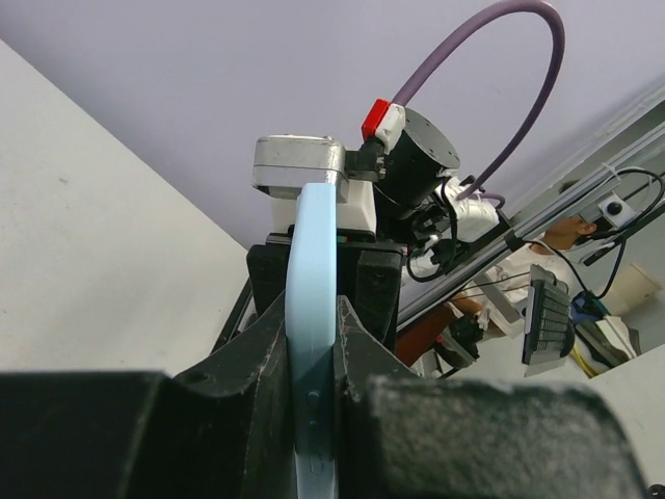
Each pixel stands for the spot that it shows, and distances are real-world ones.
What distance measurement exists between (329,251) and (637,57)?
89.0cm

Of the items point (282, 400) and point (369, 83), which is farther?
point (369, 83)

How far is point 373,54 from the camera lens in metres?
0.717

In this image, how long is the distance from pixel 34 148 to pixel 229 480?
0.695 metres

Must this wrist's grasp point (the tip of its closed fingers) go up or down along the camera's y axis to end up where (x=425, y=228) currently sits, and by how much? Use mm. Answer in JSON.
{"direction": "up", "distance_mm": 39}

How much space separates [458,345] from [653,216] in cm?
99.4

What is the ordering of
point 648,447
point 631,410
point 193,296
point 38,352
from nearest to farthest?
point 38,352 → point 193,296 → point 648,447 → point 631,410

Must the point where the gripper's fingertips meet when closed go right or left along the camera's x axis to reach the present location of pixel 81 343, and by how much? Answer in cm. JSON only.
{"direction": "left", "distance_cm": 27.9}

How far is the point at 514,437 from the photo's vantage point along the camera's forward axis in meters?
0.031

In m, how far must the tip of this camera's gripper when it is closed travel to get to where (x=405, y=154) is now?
0.143

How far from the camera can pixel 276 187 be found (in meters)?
0.190

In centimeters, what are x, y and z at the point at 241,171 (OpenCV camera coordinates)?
(-17.6, -16.5, 81.2)

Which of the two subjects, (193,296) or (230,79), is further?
(230,79)

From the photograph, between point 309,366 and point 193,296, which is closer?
point 309,366

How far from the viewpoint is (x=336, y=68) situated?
2.384ft

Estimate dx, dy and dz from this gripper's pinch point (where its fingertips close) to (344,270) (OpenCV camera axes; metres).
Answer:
(0.013, -0.008, 0.077)

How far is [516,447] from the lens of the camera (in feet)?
0.100

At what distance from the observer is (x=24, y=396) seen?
0.033 m

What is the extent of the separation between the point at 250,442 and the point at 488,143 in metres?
0.835

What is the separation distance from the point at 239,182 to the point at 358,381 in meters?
0.790

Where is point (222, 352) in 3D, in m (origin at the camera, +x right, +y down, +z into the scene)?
(-0.024, 0.022, 0.090)

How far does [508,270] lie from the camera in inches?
35.37

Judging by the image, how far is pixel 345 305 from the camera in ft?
0.416

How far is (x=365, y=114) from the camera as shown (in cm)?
76.4

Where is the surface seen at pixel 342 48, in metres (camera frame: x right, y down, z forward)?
(0.021, -0.361, 0.712)

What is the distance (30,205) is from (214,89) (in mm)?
367

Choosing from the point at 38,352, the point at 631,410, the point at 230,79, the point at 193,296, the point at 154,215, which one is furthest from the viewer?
the point at 631,410
